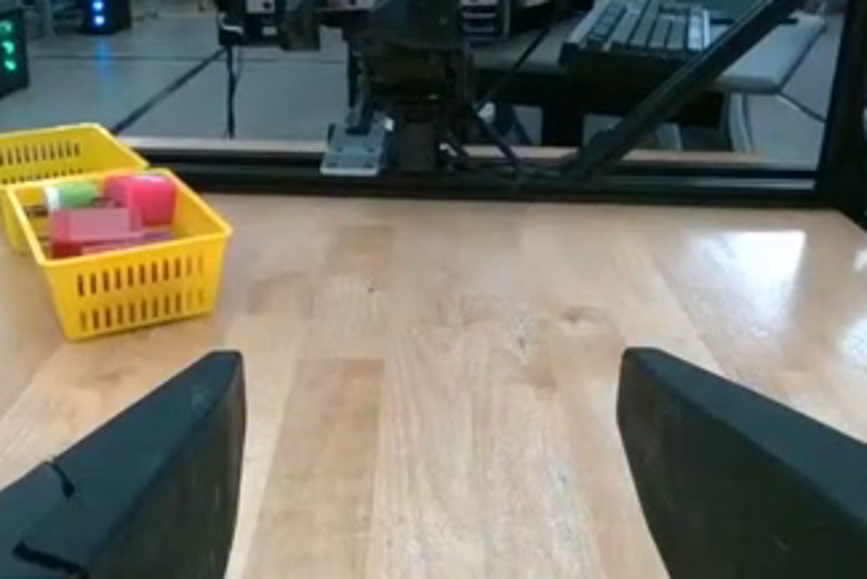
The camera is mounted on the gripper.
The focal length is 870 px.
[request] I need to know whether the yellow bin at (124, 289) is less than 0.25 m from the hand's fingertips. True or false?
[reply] False.
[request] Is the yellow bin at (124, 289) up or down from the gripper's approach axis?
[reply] Down.
